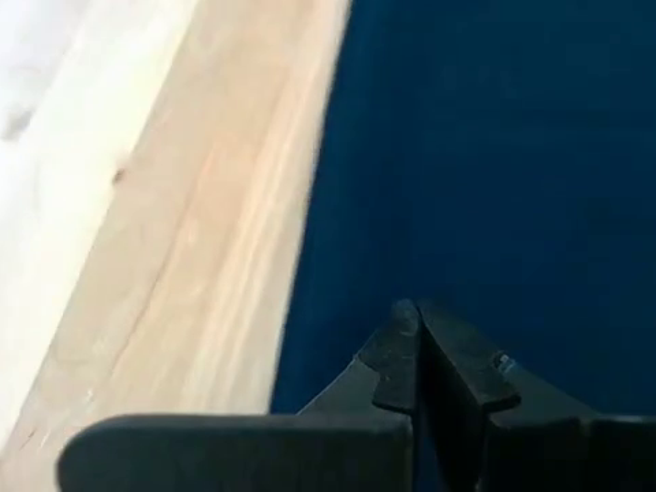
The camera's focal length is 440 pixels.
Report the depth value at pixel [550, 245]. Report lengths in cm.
12.9 cm from the camera.
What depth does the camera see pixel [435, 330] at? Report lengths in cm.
About 8.3 cm.
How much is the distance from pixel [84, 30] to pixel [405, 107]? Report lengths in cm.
My estimate is 13.9 cm.
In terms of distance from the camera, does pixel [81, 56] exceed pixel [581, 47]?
Yes.
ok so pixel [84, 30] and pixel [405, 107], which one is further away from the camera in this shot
I think pixel [84, 30].
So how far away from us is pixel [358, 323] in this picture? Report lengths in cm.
That's 13.0 cm.
